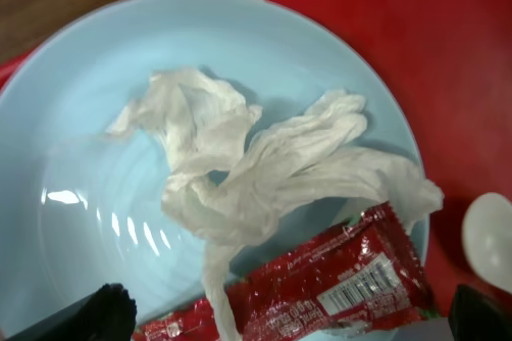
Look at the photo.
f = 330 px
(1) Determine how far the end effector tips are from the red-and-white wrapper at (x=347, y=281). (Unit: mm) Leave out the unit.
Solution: 44
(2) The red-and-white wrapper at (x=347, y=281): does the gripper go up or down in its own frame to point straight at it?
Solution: down
